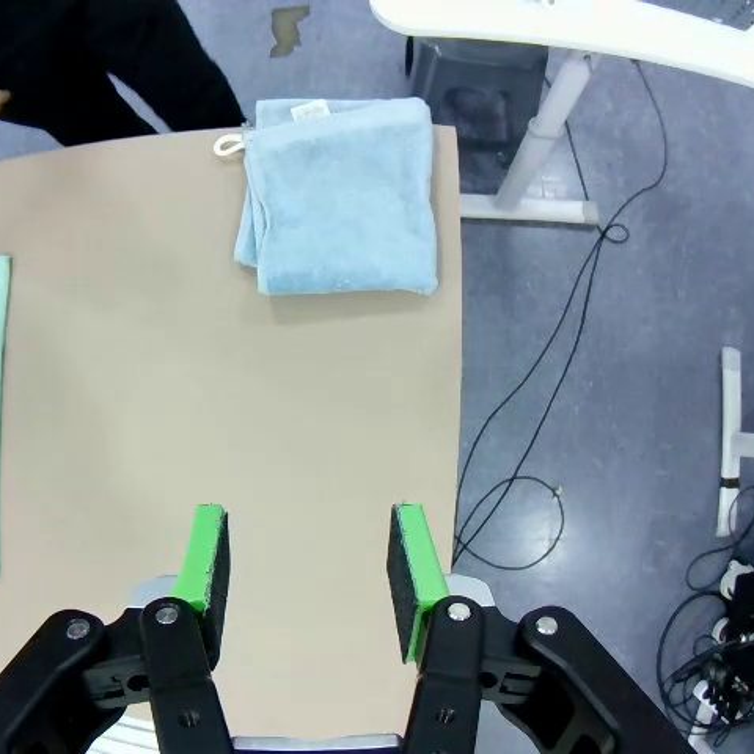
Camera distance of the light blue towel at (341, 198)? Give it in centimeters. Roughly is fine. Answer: Around 47 cm.
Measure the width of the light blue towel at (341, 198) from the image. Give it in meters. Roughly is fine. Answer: The light blue towel at (341, 198): about 0.17 m.
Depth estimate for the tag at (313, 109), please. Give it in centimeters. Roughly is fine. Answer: Estimated at 48 cm.
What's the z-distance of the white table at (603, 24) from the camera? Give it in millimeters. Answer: It's 464 mm away.
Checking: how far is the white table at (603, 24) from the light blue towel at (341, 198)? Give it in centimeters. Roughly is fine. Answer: Around 38 cm, point to point.
